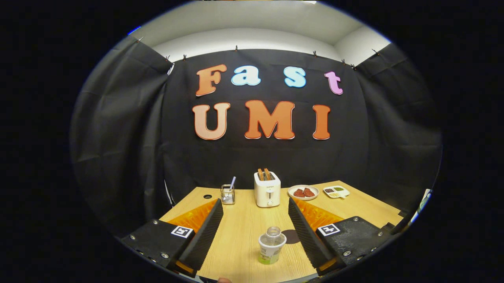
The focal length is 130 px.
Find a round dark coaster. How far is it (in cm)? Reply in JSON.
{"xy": [289, 233], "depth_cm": 36.7}
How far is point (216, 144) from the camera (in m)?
0.834
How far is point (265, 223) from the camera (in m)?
0.444
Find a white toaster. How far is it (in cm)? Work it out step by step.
Position in the image: (266, 188)
Edge pixels: (254, 189), (280, 189)
Size in the image = 280 - 254 = 26 px
Real size ≈ 12.0 cm
Depth = focal length * real size / size in the image = 130 * 12.0 / 26 = 60.0 cm
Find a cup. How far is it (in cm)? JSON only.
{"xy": [226, 189], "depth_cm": 62.5}
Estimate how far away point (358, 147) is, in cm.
88.4
